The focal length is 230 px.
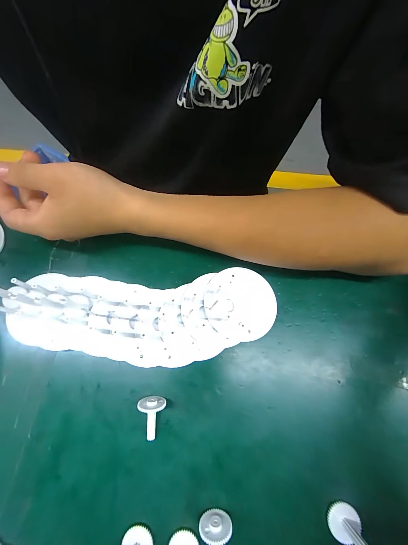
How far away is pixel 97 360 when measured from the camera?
0.188 m

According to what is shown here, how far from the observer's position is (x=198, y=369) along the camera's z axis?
183 millimetres

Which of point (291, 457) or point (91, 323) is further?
point (91, 323)

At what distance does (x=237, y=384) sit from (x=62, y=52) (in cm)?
30.2

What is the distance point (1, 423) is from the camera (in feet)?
0.572

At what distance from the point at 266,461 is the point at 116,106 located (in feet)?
1.111

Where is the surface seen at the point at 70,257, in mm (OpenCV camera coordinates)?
(-131, -14, 220)

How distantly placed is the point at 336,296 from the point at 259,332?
78 mm

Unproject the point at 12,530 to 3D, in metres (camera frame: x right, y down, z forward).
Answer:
(-0.127, 0.171, 0.149)

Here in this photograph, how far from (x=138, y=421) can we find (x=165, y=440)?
0.024 meters

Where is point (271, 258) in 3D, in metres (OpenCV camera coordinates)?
(0.051, -0.011, 0.168)

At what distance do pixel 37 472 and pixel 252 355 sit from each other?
0.176 metres

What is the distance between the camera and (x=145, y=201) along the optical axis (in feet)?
0.595

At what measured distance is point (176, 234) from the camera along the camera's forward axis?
0.620 ft

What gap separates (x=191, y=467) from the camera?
15.7 centimetres

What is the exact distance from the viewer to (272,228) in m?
0.162

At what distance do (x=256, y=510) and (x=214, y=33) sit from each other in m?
0.319

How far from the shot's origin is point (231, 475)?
0.507ft

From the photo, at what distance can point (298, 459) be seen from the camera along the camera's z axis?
15.6cm

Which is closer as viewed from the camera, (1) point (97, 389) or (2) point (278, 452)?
(2) point (278, 452)

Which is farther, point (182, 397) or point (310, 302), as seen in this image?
point (310, 302)
